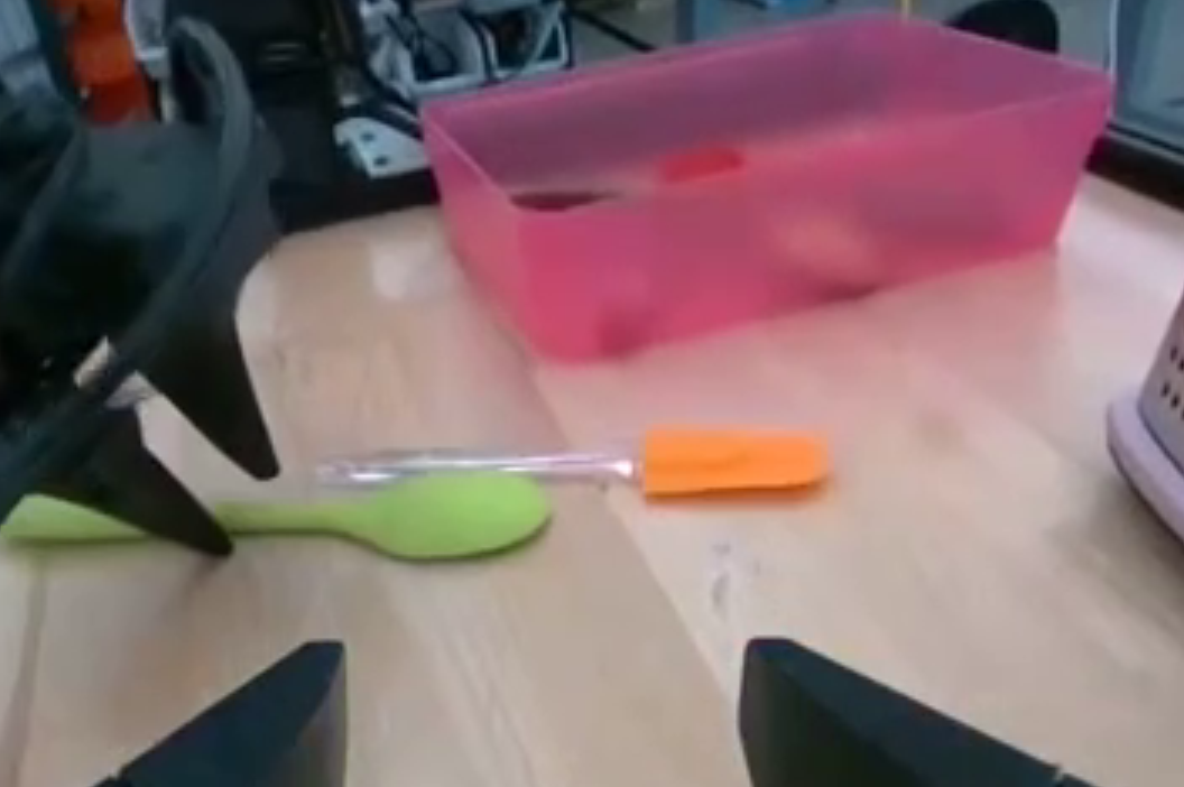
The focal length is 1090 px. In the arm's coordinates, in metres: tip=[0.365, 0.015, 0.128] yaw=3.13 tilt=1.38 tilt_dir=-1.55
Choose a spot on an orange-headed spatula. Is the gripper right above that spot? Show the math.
Orange-headed spatula: pixel (721, 465)
Going straight down, the gripper lands: below the picture
Error right in the picture ~ 0.063 m
Error up in the picture ~ 0.223 m
Picture right, in the arm's axes = (cos(yaw), sin(yaw)) = (cos(3.13), sin(3.13)) = (-1.000, 0.012)
Picture up, in the arm's axes = (-sin(yaw), cos(yaw)) = (-0.012, -1.000)
Move = error right * picture right + error up * picture up = 0.063 * (-1.000, 0.012) + 0.223 * (-0.012, -1.000) = (-0.066, -0.222) m
Goal = tip + move = (0.365, 0.015) + (-0.066, -0.222) = (0.299, -0.207) m
Distance to move = sqrt((-0.066)**2 + (-0.222)**2) = 0.232 m
Lined up (within 0.02 m)? 0.232 >= 0.02, so no
